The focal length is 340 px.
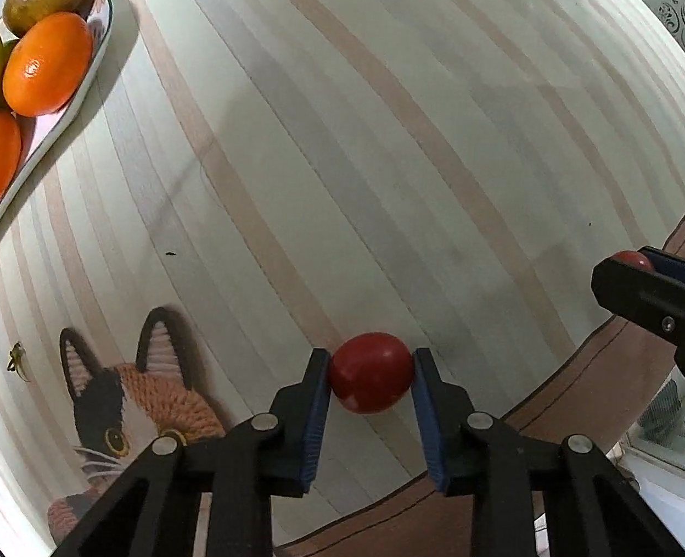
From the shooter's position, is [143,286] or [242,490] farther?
[143,286]

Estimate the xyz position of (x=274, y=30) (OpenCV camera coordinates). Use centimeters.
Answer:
(-4.1, -13.7, 14.7)

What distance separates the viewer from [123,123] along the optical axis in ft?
0.47

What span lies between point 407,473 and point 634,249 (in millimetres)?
181

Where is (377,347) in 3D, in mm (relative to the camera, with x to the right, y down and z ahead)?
(11, 22, 105)

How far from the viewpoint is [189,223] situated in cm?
13.9

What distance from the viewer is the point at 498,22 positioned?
0.499ft

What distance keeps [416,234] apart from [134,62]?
0.20 meters

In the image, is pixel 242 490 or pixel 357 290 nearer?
pixel 242 490

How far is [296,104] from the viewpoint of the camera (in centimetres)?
14.4

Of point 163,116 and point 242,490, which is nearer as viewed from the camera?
point 242,490

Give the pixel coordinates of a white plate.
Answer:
(86, 78)

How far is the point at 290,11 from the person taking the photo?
14.8 cm

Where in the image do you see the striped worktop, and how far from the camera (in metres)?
(366, 144), 0.144 metres

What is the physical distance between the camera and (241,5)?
14.8 centimetres

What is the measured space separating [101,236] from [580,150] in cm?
26.5

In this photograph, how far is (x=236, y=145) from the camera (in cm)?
14.2

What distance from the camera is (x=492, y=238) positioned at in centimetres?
14.2

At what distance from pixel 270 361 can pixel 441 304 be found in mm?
77

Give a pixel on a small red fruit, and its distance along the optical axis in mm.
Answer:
(370, 372), 103 mm
